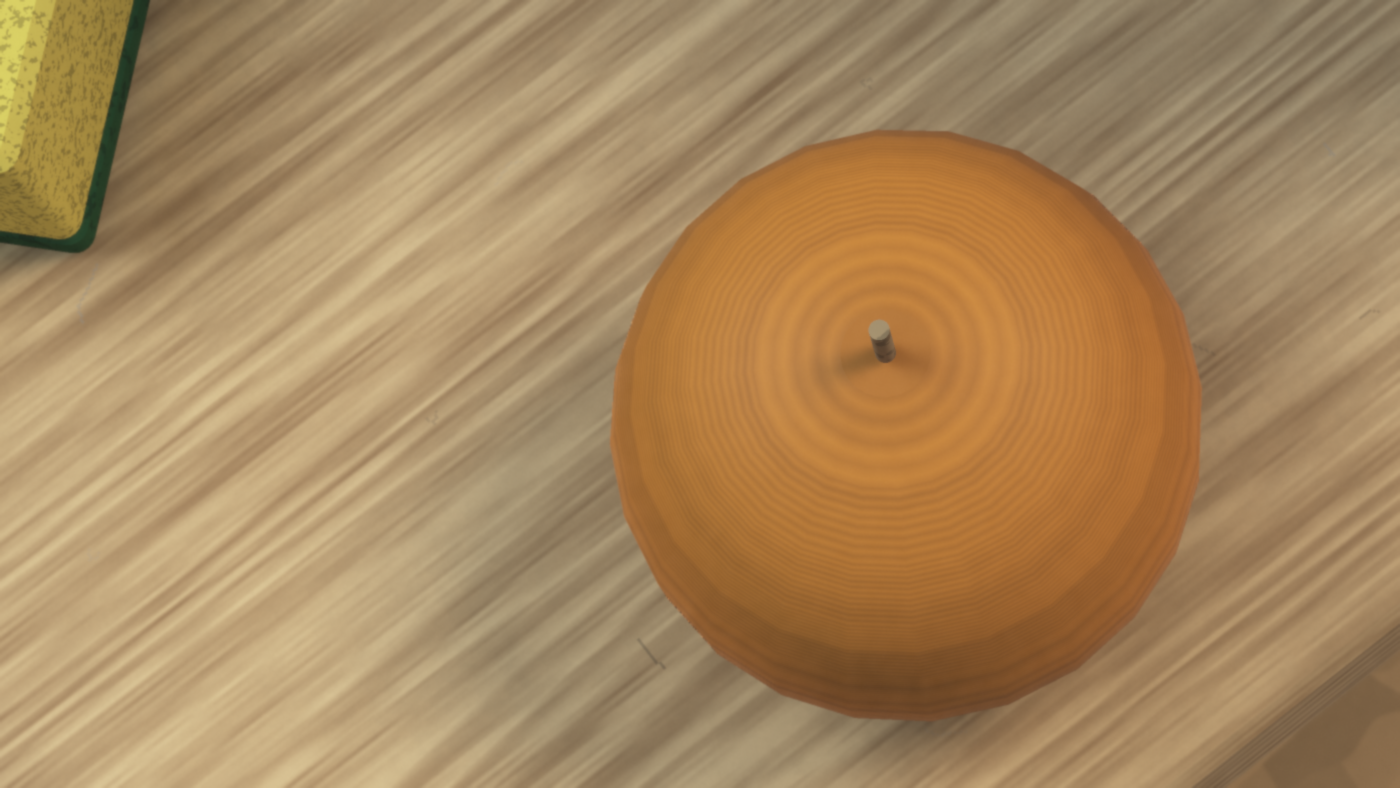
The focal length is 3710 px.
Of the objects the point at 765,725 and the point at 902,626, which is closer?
the point at 902,626

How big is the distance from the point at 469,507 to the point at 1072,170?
0.10 m

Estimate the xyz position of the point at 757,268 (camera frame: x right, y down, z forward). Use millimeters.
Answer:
(7, -15, 454)

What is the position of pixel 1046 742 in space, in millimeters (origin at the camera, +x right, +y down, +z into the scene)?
(47, 47, 501)

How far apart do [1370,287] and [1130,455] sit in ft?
0.25

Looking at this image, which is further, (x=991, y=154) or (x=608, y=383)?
(x=608, y=383)

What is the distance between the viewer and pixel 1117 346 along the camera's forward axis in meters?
0.45

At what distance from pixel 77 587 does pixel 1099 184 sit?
0.15 m

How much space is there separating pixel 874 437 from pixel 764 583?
0.078 ft

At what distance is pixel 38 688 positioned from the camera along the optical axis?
52.0 centimetres

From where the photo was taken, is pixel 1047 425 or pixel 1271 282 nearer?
pixel 1047 425

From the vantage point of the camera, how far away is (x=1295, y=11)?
0.52 meters

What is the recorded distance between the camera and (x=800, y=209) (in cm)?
45.7

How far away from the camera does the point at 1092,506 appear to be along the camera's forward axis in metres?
0.45

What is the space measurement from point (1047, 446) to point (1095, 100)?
93 millimetres

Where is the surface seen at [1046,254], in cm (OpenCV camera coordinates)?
(4.2, -1.7, 45.2)

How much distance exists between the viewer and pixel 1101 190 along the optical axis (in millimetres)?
520

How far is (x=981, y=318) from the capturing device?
0.45 metres

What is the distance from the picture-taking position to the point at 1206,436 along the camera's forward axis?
50.9cm

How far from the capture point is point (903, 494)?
17.44 inches

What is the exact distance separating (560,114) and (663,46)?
0.02m
